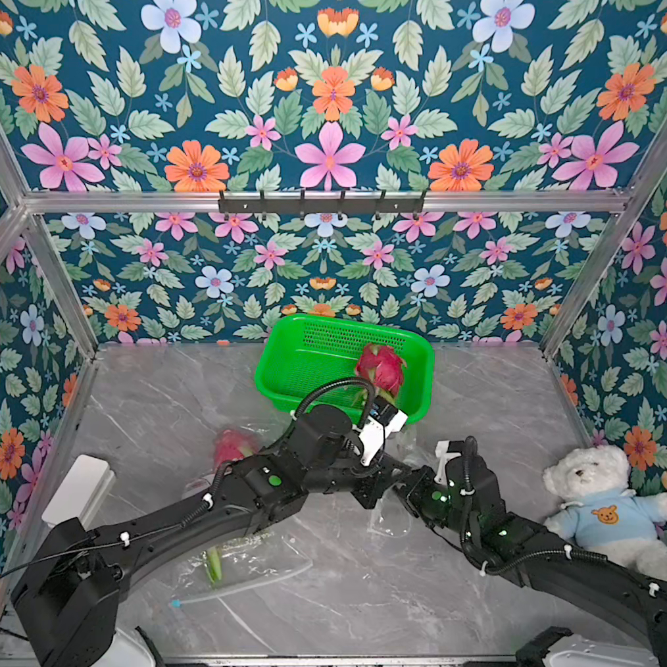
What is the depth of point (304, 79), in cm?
79.1
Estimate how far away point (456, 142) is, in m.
0.872
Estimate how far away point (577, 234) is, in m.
1.016
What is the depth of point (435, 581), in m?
0.862
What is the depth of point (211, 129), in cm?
85.6
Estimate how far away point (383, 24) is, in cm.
73.1
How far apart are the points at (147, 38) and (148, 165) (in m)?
0.204
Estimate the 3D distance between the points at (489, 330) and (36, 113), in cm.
107.0
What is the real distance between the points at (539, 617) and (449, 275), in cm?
71.3
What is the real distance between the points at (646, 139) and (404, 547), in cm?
86.1
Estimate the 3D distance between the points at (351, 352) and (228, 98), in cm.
59.4
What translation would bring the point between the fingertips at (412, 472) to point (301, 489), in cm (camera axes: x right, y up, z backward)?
-16.8, 0.1, 12.8
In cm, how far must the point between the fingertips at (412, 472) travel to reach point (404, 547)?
24.2
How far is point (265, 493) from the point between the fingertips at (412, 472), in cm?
26.7
